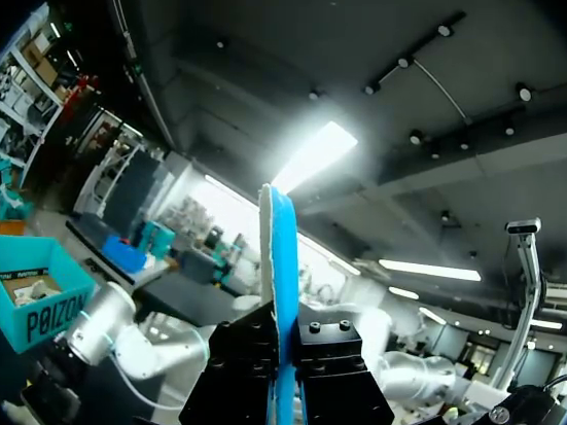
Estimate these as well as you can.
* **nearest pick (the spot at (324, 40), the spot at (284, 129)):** the spot at (324, 40)
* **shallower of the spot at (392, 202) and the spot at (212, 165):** the spot at (392, 202)
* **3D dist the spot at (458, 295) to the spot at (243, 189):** 21.1 feet
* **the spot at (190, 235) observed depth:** 15.4 feet
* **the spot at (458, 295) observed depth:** 13.6 feet
